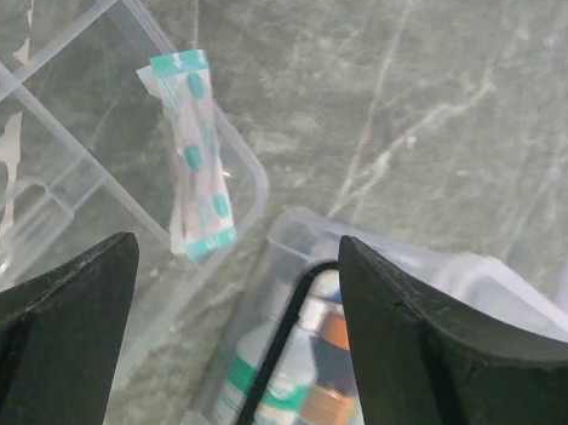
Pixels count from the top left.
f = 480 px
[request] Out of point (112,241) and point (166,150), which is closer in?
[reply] Point (112,241).
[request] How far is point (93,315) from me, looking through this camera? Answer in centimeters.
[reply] 10.8 cm.
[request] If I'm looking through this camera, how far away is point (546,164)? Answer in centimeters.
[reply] 49.9 cm.
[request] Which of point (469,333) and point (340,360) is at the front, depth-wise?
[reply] Point (469,333).
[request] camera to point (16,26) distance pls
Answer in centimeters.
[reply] 17.5 cm.
